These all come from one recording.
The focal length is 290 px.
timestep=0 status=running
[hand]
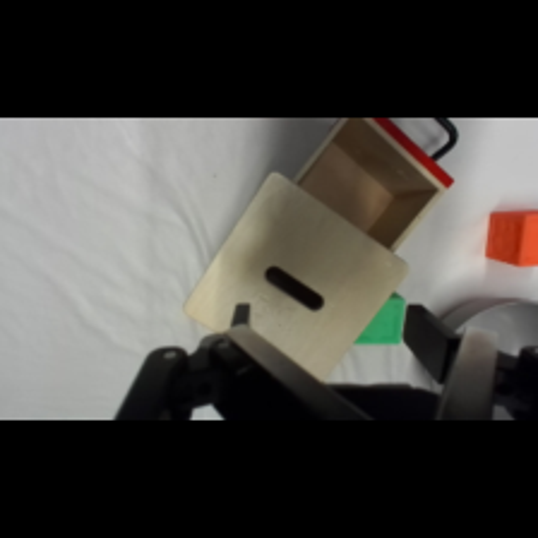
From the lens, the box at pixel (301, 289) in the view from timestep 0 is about 25.8 centimeters away.
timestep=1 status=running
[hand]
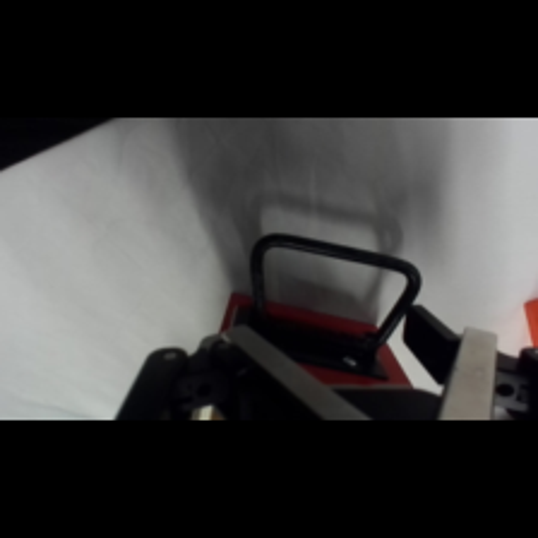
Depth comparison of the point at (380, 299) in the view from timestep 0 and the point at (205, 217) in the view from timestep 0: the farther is the point at (205, 217) in the view from timestep 0.
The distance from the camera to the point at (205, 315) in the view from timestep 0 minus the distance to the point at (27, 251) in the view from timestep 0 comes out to -10.0 centimeters.
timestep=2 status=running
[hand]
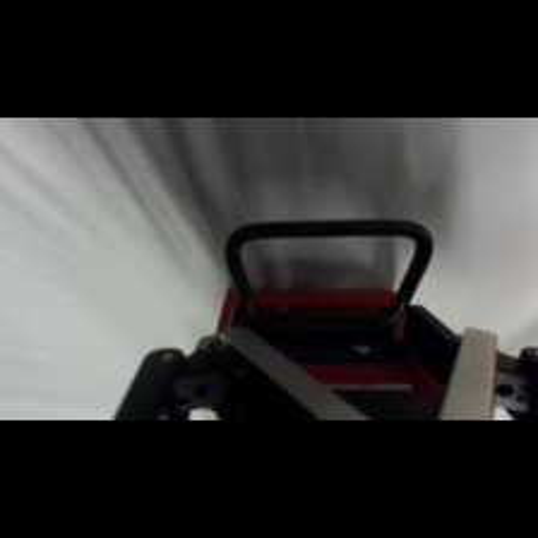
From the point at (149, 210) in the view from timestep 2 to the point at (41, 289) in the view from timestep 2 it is 10.8 centimeters.
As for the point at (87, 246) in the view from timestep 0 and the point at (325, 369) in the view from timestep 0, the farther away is the point at (87, 246) in the view from timestep 0.
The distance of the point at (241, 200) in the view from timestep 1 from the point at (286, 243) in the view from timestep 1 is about 4.9 centimeters.
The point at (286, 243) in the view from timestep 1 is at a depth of 16.2 centimeters.
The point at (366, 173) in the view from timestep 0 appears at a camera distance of 33.9 centimeters.
